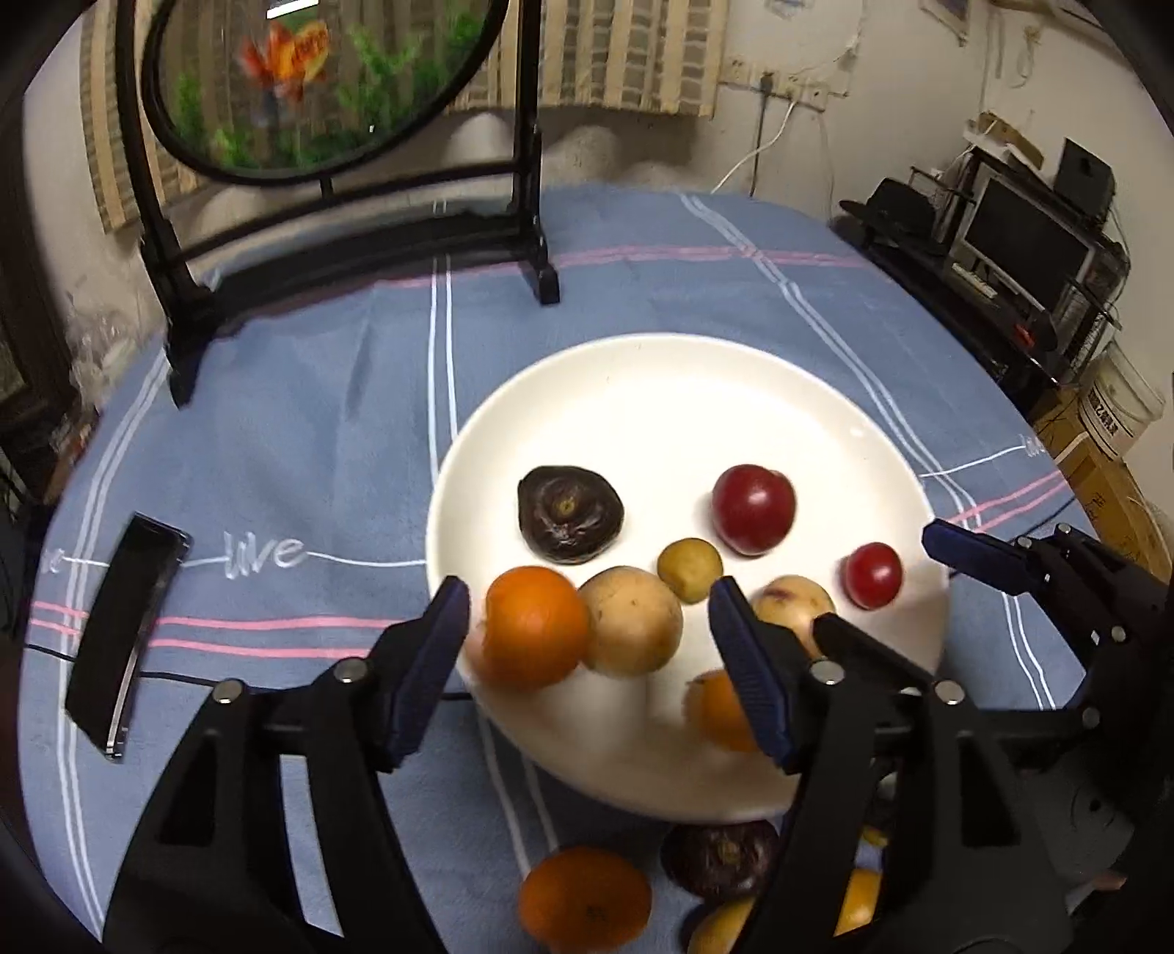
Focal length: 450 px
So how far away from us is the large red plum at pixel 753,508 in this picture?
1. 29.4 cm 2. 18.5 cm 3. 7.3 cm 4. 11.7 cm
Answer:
2. 18.5 cm
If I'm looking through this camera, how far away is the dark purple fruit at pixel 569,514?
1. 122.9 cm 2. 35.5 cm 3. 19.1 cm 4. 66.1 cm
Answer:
3. 19.1 cm
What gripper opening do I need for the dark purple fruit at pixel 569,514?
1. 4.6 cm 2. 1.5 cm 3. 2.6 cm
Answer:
1. 4.6 cm
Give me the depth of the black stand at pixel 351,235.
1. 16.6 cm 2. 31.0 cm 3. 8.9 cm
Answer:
2. 31.0 cm
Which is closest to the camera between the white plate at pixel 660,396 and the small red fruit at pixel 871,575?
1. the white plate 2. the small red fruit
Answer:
2. the small red fruit
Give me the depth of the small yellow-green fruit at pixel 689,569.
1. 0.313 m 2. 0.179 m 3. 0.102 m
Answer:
2. 0.179 m
